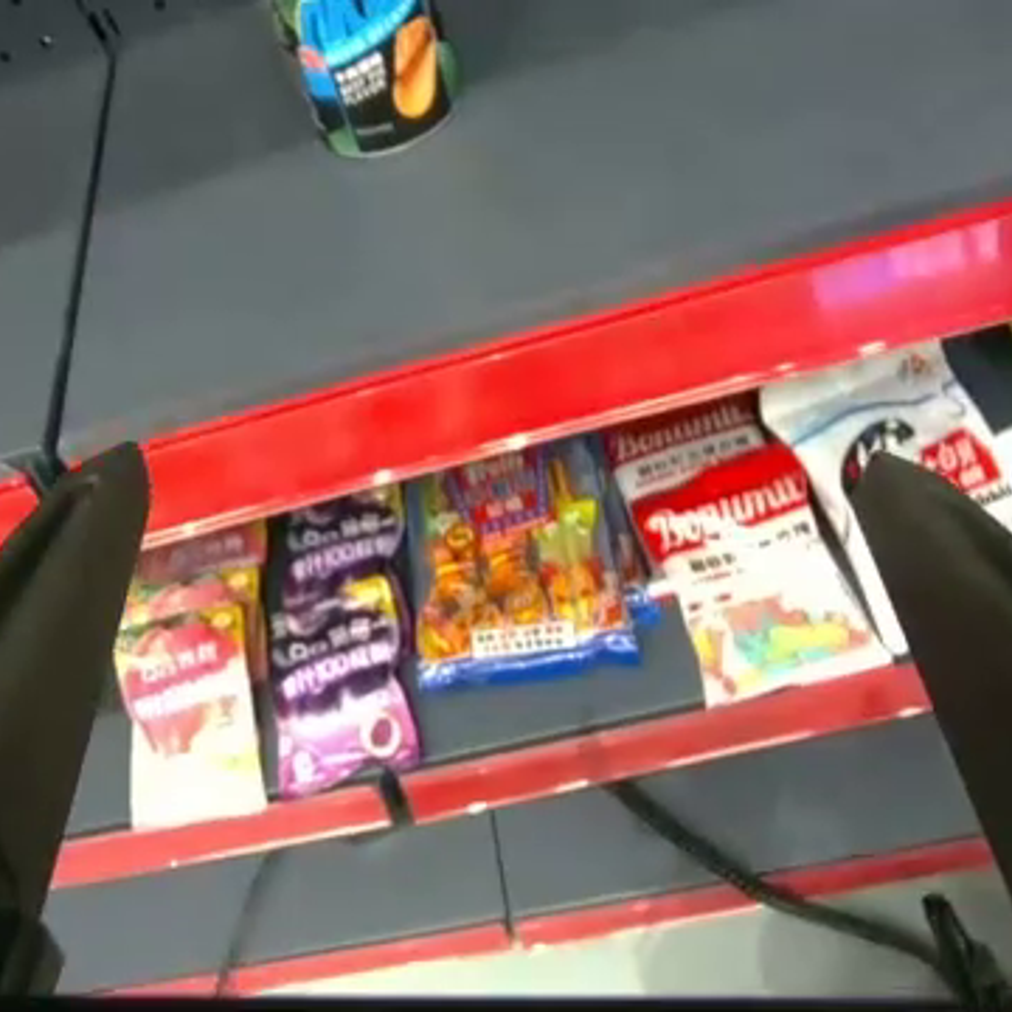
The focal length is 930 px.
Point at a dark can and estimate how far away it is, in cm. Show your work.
Location: (369, 46)
Opposite edges: (301, 83), (449, 46)
Size in the image = √((449 - 301)² + (83 - 46)²) = 153 px
Real size ≈ 6.0 cm
Depth = focal length · real size / size in the image = 930 · 6.0 / 153 = 36.5 cm
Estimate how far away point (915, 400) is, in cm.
66.4
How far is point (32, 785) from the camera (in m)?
0.091
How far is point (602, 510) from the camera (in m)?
0.719
